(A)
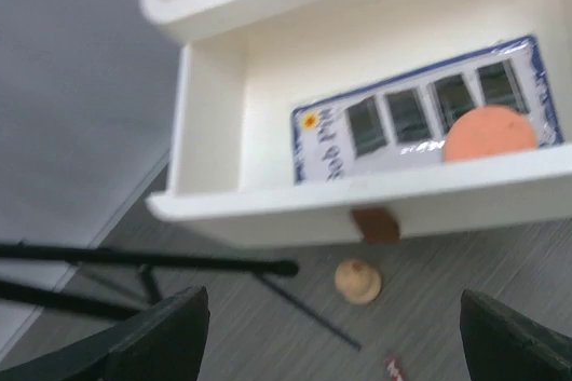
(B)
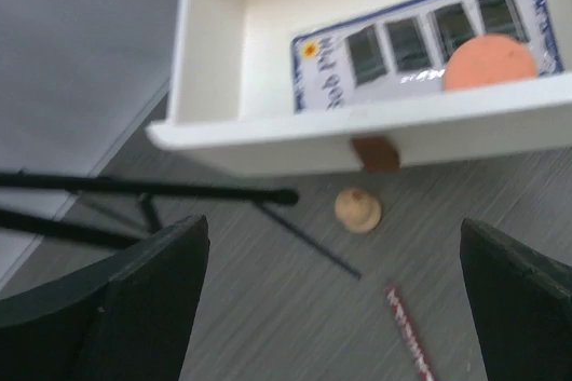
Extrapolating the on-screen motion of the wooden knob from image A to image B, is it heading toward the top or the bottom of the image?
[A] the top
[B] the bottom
A
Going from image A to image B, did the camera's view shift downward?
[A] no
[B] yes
B
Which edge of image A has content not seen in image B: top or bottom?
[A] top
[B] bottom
A
